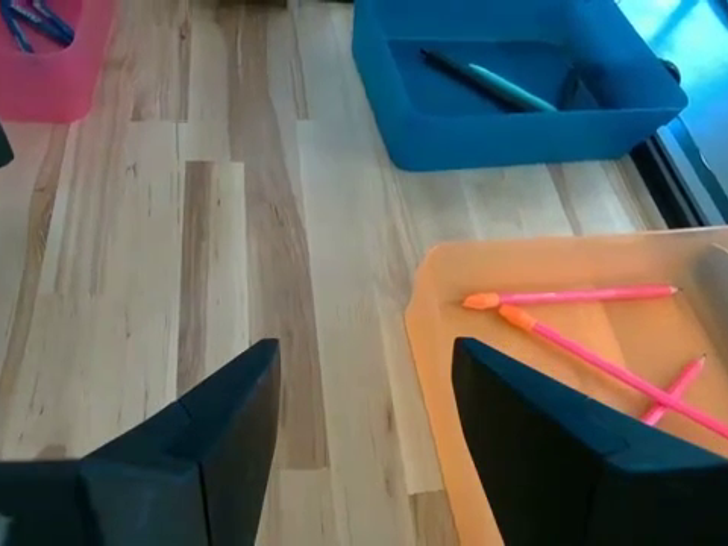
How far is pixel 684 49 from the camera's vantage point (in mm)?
2452

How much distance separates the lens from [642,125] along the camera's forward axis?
0.431 metres

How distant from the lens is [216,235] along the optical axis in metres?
0.343

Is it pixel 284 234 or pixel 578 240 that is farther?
pixel 284 234

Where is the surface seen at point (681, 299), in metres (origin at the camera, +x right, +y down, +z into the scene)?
(0.252, 0.021, 0.409)

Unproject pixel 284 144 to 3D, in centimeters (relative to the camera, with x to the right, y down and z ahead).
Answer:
(-6.6, -10.5, 40.0)

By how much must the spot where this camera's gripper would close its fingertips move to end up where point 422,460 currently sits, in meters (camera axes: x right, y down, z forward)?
(0.033, 0.094, 0.190)

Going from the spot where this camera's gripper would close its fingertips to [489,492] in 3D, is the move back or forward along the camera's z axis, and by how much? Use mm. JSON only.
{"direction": "back", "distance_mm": 19}

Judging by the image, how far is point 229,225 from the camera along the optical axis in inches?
13.77

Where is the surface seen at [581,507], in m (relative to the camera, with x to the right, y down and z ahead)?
(0.028, 0.030, 0.064)

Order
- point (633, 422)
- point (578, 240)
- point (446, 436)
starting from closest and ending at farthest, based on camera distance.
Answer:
point (633, 422) → point (446, 436) → point (578, 240)

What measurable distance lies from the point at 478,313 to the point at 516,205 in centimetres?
11.6

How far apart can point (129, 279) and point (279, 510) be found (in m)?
0.172

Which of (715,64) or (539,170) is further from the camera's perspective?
(715,64)

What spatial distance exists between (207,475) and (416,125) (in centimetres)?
33.6

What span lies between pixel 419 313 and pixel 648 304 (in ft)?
0.625

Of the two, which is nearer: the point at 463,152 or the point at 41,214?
the point at 41,214

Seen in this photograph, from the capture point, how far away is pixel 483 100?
1.578ft

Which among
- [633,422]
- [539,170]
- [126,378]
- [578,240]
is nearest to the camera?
[633,422]

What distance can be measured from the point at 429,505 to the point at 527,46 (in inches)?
18.73

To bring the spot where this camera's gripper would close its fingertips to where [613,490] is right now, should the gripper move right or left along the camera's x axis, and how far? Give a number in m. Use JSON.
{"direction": "right", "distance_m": 0.026}

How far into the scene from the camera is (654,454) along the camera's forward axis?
0.062 metres

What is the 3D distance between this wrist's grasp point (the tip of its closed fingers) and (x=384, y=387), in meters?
0.214

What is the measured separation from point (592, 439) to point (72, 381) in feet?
0.953

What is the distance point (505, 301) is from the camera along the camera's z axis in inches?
14.27

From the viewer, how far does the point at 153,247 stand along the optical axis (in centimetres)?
32.7

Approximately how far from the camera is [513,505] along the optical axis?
3.21 inches
